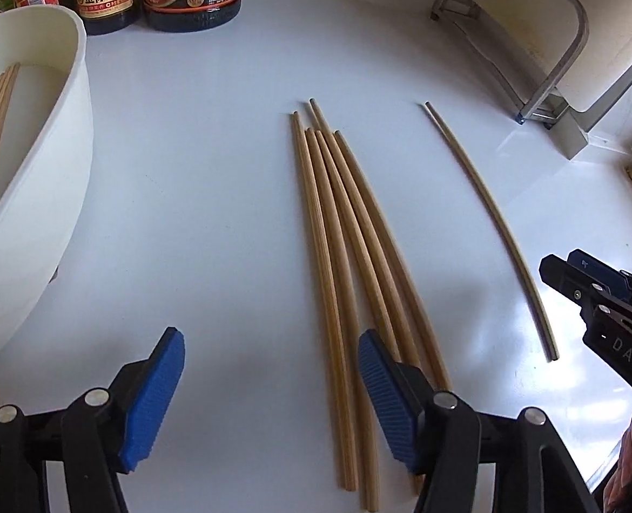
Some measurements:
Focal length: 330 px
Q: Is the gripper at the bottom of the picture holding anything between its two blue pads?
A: No
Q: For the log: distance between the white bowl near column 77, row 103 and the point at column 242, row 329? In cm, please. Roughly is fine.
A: Roughly 14 centimeters.
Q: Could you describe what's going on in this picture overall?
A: A black gripper with blue ridged pads is open over a shiny pale surface, near a loose bunch of light brown sticks with one more lying apart to the right. A white container sits at the left edge with dark bottles or jars behind it, and a metal rack stands at the top right. Part of another black device shows at the right edge.
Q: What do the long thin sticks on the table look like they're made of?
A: Wood or bamboo
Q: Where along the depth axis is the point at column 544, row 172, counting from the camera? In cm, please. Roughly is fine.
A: 28 centimeters from the camera.
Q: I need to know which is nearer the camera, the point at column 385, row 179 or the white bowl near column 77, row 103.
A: the white bowl near column 77, row 103
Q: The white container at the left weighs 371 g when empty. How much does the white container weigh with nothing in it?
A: 371 g
